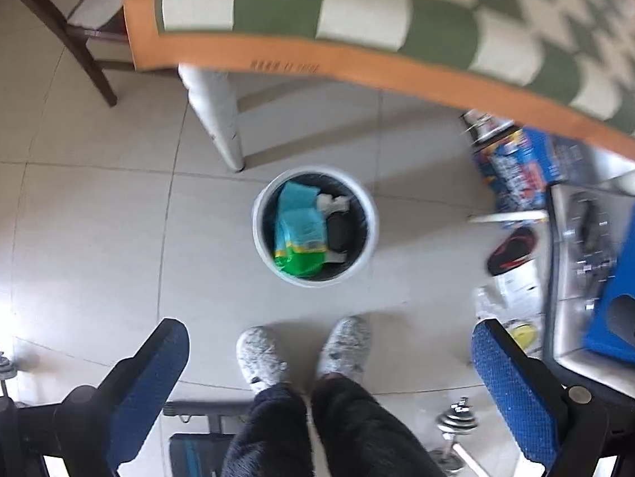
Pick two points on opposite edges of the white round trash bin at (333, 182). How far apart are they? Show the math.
True span ≈ 25.6 cm
Opposite edges: (252, 226), (378, 226)
Apparent span = 378 - 252 = 126 px
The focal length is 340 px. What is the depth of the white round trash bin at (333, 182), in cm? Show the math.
Depth = focal length × true span / apparent span = 340 × 25.6 / 126 = 69.1 cm
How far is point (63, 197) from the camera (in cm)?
83.3
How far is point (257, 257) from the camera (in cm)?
91.5
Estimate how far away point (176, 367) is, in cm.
10.7
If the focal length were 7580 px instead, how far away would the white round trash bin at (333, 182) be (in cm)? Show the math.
Depth = focal length × true span / apparent span = 7580 × 25.6 / 126 = 1540.1 cm
